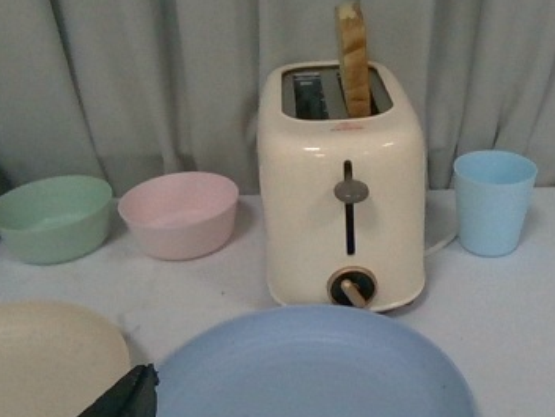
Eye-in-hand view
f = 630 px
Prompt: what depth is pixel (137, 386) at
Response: 9.2 cm

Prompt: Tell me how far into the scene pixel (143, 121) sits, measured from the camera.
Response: 67.9 cm

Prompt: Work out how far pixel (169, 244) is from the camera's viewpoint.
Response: 60.3 cm

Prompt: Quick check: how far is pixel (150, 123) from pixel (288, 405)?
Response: 36.2 cm

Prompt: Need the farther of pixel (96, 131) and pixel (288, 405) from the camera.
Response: Pixel (96, 131)

